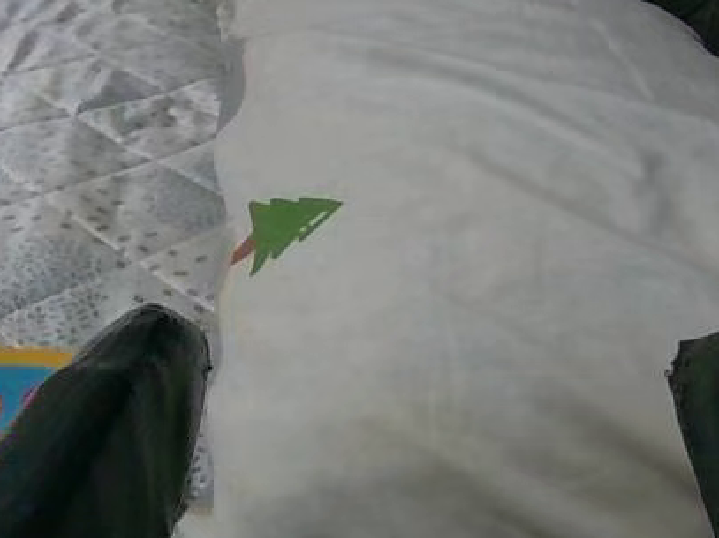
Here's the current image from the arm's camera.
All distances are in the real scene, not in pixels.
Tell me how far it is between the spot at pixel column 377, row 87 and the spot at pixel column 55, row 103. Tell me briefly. 39.4 centimeters or so.
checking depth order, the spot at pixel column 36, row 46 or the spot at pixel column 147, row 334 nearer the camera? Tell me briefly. The spot at pixel column 147, row 334.
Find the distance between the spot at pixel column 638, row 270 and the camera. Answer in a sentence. I'd estimate 23.2 centimeters.
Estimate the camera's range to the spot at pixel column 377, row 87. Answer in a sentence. I'd estimate 33.9 centimeters.
